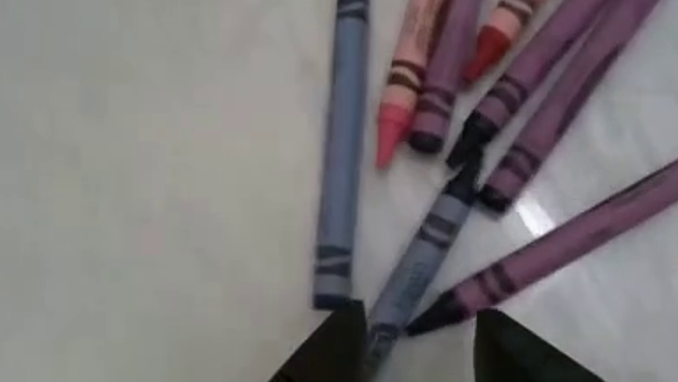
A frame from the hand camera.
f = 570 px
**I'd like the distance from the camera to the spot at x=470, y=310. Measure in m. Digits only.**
0.127

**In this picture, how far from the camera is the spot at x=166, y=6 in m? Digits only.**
0.177

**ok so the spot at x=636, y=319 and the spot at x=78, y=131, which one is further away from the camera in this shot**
spot at x=78, y=131

